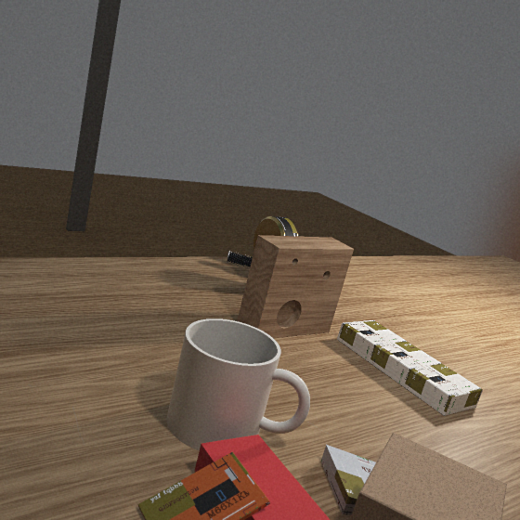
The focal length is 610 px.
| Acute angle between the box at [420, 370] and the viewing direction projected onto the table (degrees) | 40 |
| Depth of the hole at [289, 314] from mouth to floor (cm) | 1.3 |
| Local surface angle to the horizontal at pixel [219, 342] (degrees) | 90 |
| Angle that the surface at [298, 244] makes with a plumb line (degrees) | 88 |
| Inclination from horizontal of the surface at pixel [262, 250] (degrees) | 90 |
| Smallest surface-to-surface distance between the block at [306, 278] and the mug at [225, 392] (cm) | 15.7 |
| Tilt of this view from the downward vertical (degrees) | 73 |
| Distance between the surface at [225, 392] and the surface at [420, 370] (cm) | 30.2 |
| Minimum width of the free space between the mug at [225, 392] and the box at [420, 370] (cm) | 21.7 |
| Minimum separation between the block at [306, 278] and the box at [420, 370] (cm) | 1.9 |
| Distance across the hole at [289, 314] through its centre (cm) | 3.8 |
